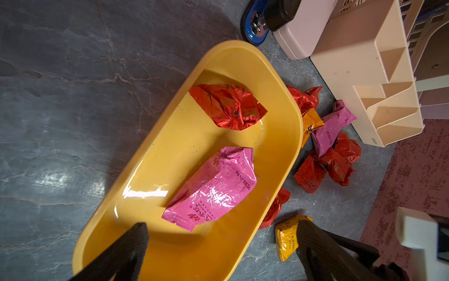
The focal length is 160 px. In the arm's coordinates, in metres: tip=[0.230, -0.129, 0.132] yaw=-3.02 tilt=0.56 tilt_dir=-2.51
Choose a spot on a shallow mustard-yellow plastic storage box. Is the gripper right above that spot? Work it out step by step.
Shallow mustard-yellow plastic storage box: at (200, 255)
Spot straight below the gripper: (177, 164)
Error right in the image ≈ 0.018 m
Error up in the image ≈ -0.117 m
Image right, in the arm's axes = (cos(yaw), sin(yaw)) = (cos(-3.02), sin(-3.02)) = (-0.993, -0.121)
Image up, in the arm's axes = (-sin(yaw), cos(yaw)) = (0.121, -0.993)
Move = error right × image right + error up × image up = 0.018 × (-0.993, -0.121) + (-0.117) × (0.121, -0.993) = (-0.032, 0.114) m
Goal = tip + move = (0.230, -0.129) + (-0.032, 0.114) = (0.198, -0.015) m
Length of the move = √((-0.032)² + 0.114²) = 0.118 m
Lined up (within 0.02 m)? 0.118 ≥ 0.02, so no
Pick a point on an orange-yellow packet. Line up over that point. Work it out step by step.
Orange-yellow packet: at (286, 229)
Spot straight below the gripper: (177, 164)
Error right in the image ≈ 0.191 m
Error up in the image ≈ -0.150 m
Image right, in the arm's axes = (cos(yaw), sin(yaw)) = (cos(-3.02), sin(-3.02)) = (-0.993, -0.121)
Image up, in the arm's axes = (-sin(yaw), cos(yaw)) = (0.121, -0.993)
Move = error right × image right + error up × image up = 0.191 × (-0.993, -0.121) + (-0.150) × (0.121, -0.993) = (-0.208, 0.126) m
Goal = tip + move = (0.230, -0.129) + (-0.208, 0.126) = (0.022, -0.003) m
Length of the move = √((-0.208)² + 0.126²) = 0.243 m
Lined up already (within 0.02 m)? 0.243 ≥ 0.02, so no
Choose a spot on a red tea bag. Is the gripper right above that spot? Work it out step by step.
Red tea bag: at (283, 196)
Spot straight below the gripper: (177, 164)
Error right in the image ≈ 0.162 m
Error up in the image ≈ -0.071 m
Image right, in the arm's axes = (cos(yaw), sin(yaw)) = (cos(-3.02), sin(-3.02)) = (-0.993, -0.121)
Image up, in the arm's axes = (-sin(yaw), cos(yaw)) = (0.121, -0.993)
Move = error right × image right + error up × image up = 0.162 × (-0.993, -0.121) + (-0.071) × (0.121, -0.993) = (-0.169, 0.051) m
Goal = tip + move = (0.230, -0.129) + (-0.169, 0.051) = (0.061, -0.078) m
Length of the move = √((-0.169)² + 0.051²) = 0.177 m
Lined up (within 0.02 m)? 0.177 ≥ 0.02, so no
